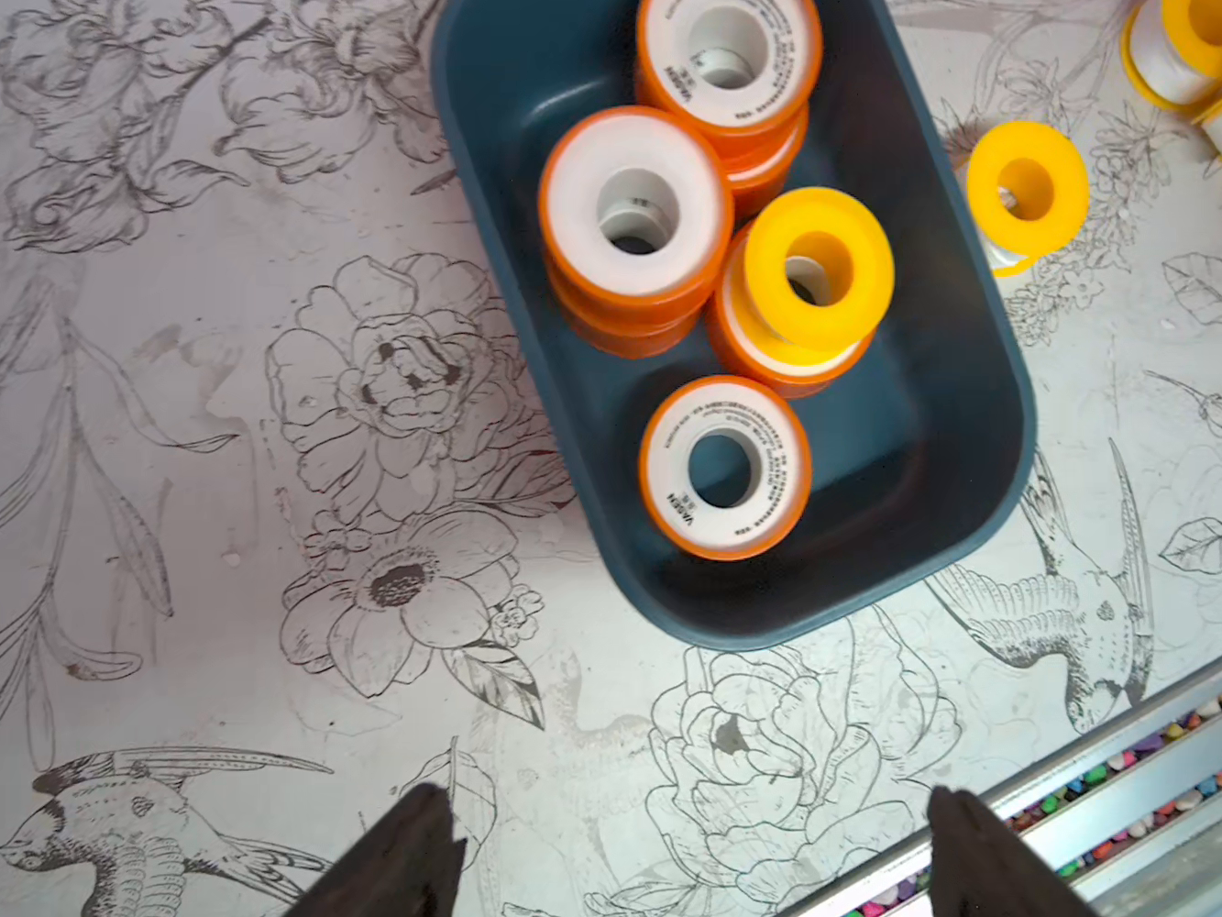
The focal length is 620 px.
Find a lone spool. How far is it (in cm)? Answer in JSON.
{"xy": [1027, 186], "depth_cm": 28.2}
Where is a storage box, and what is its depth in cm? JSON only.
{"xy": [911, 504], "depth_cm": 26.8}
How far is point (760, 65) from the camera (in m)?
0.245
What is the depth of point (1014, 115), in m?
0.301
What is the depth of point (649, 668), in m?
0.267
